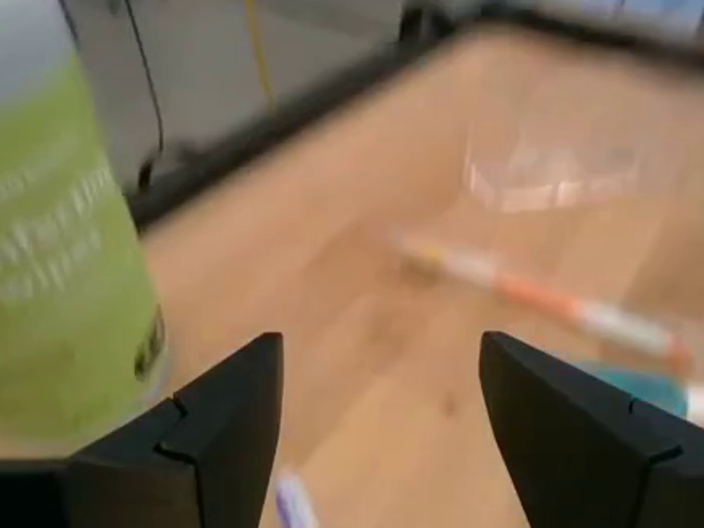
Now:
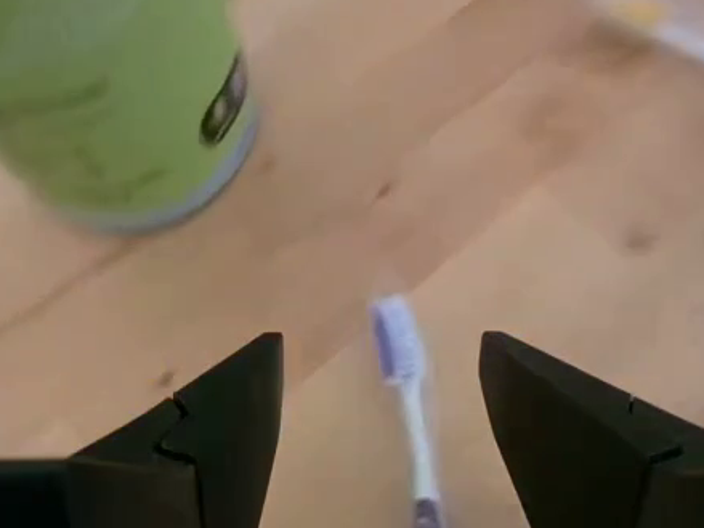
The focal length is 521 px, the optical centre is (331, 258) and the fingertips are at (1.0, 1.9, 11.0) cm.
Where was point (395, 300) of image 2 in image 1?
[289, 477]
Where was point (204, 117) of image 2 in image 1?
[138, 358]
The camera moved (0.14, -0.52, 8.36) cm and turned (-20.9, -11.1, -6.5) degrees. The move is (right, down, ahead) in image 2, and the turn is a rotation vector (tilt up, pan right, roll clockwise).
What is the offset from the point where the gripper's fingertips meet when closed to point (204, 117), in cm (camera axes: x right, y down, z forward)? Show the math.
Match in image 1: (138, 358)
Lens distortion: small
Corrected for the turn = (138, 358) rotated by (20.9, 11.1, 6.5) degrees = (248, 149)
Shift in x = 248 - 204 = 44 px
Pixels from centre = 248 - 331 = -83 px
Depth = (focal length * move right - pixels from centre * move ahead) / shift = (521 * 0.14 - (-83) * 8.36) / 44 = (72.94 - (-693.88)) / 44 = 766.82 / 44 = 17.4 cm
Right of the camera = (x - centre x) * depth / focal length = (204 - 331) * 17.4 / 521 = -4.2 cm
Down from the camera = (y - centre y) * depth / focal length = (117 - 258) * 17.4 / 521 = -4.7 cm
From the fingertips = (right, down, depth) - fingertips = (-4.2, -4.7, 17.4) - (1.0, 1.9, 11.0) = (-5.2, -6.6, 6.4) cm
Between the fingers? no
